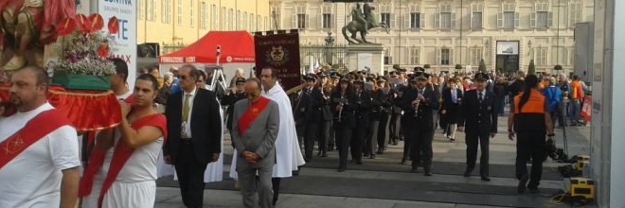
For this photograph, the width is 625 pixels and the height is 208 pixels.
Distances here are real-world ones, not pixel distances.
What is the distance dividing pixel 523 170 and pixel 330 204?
2.99 metres

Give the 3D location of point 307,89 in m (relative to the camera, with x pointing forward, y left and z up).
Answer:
(14.02, 0.10, 0.28)

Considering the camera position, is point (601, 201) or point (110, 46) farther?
point (601, 201)

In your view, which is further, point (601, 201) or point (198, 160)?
point (601, 201)

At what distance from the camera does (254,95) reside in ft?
25.0

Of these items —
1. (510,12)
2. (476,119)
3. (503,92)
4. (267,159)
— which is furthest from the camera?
(510,12)

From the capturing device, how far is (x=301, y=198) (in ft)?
32.7

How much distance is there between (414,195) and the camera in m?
10.3

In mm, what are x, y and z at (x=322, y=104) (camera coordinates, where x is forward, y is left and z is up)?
(14101, -189, -9)

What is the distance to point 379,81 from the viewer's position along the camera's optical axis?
16.2 m

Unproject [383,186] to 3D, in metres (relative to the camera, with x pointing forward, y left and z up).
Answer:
(11.03, -1.06, -1.23)

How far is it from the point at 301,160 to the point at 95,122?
4843 millimetres

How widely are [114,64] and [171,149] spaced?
256cm

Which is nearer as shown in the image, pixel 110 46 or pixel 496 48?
pixel 110 46

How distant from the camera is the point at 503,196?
10.3m

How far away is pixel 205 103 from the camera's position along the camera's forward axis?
7.69 metres

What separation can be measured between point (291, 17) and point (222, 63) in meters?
34.7

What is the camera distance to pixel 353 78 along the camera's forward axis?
1481cm

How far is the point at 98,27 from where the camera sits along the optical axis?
507 cm

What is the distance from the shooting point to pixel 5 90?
438cm

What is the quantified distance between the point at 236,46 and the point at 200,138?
16.7m

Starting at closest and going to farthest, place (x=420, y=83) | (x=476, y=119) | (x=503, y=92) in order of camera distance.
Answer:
(x=476, y=119), (x=420, y=83), (x=503, y=92)

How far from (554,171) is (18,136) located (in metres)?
10.7
